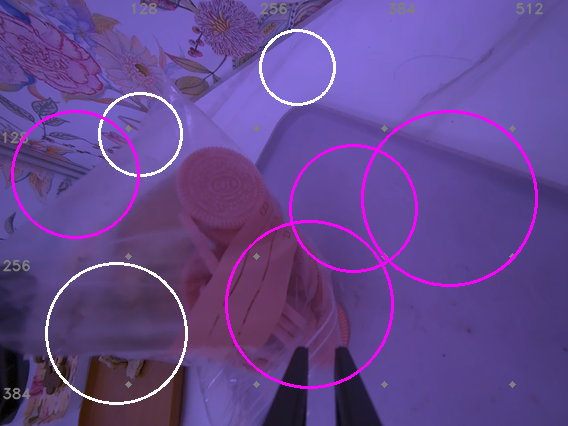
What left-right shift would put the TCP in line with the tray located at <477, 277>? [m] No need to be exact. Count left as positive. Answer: -0.08
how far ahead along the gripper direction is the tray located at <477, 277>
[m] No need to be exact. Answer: 0.05
